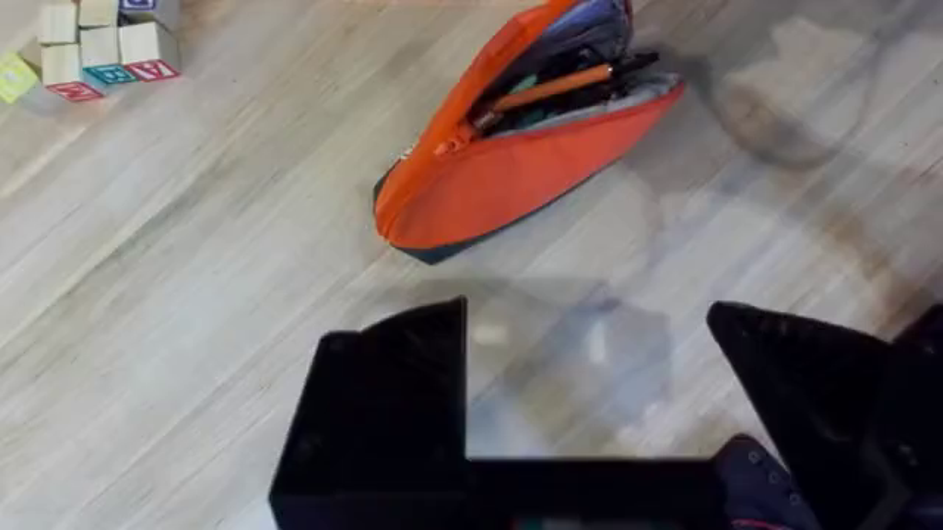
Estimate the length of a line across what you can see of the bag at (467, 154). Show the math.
Actual span ≈ 21.7 cm
Edge pixels: (375, 217), (629, 44)
Span in the image = √((629 − 375)² + (217 − 44)²) = 307 px
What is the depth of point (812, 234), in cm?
41.0
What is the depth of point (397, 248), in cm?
40.4
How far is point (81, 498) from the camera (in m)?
0.40
